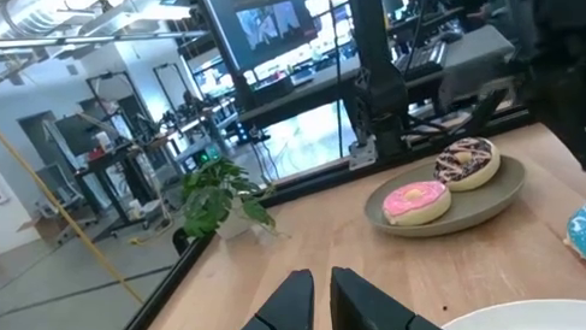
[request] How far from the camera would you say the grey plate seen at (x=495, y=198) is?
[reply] 449 millimetres
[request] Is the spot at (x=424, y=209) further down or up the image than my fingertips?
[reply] up
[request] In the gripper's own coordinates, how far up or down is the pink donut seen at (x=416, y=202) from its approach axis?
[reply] down: 94 millimetres
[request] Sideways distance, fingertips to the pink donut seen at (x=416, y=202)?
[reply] right: 150 millimetres
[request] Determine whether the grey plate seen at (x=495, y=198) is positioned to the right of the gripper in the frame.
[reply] yes
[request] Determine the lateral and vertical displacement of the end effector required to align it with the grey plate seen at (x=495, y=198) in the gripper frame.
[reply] right: 237 millimetres, then down: 84 millimetres
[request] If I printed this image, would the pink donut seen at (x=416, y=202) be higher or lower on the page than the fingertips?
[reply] higher
